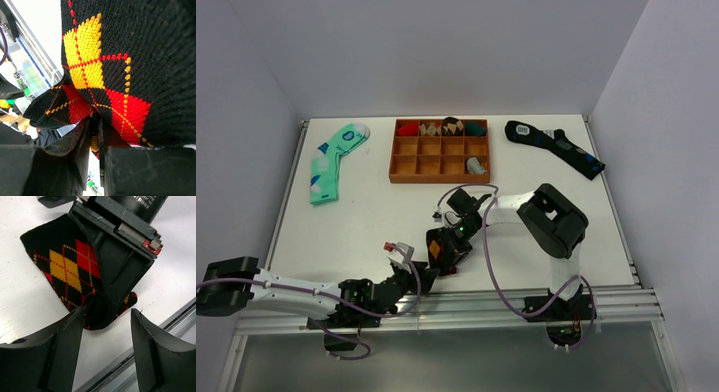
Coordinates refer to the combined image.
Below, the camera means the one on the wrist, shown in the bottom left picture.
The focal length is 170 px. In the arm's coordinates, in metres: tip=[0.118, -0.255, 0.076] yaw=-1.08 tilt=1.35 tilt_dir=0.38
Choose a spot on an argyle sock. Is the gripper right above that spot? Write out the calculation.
Argyle sock: at (63, 265)
Going straight down, the gripper lands at: (94, 320)
Offset right in the image ≈ -0.040 m
Offset up in the image ≈ 0.066 m
Image right, in the arm's axes = (cos(yaw), sin(yaw)) = (cos(-1.08), sin(-1.08)) = (0.471, -0.882)
Image up, in the arm's axes = (-sin(yaw), cos(yaw)) = (0.882, 0.471)
Move = offset right × image right + offset up × image up = -0.040 × (0.471, -0.882) + 0.066 × (0.882, 0.471) = (0.039, 0.066) m
Target = tip + move = (0.118, -0.255) + (0.039, 0.066) = (0.157, -0.189) m
Distance to move = √(0.039² + 0.066²) = 0.077 m
Lined up (within 0.02 m)? 0.077 ≥ 0.02, so no
